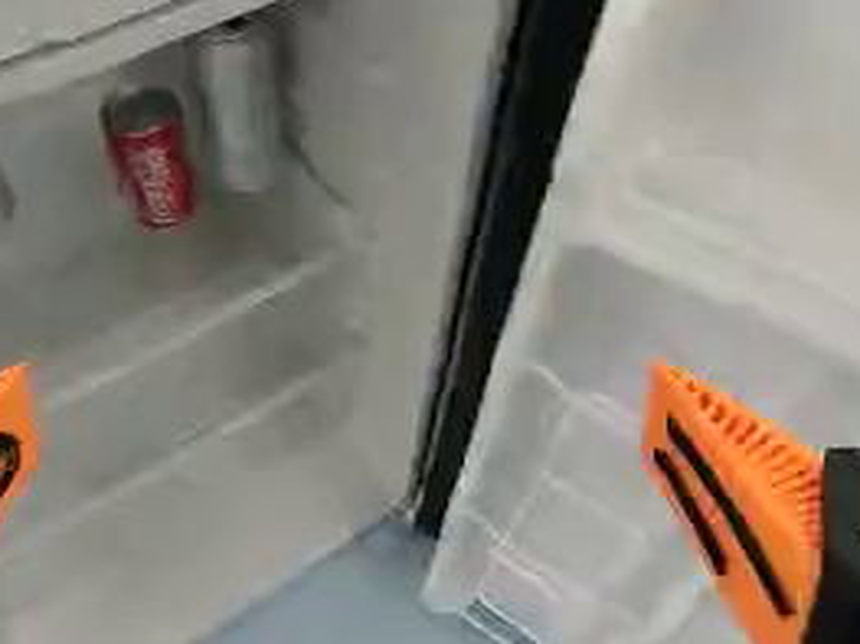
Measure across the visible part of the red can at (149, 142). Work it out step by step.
Physical size: about 10.5 cm
Edges: (134, 93), (175, 224)
Size in pixels = sqrt((175 - 134)^2 + (224 - 93)^2) = 137 px
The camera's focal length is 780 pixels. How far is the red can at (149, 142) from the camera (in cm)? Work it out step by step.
Distance from the camera = focal length * physical size / size in pixels = 780 * 10.5 / 137 = 59.8 cm
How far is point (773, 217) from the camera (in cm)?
33.0
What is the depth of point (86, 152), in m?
0.731
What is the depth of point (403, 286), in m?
0.592
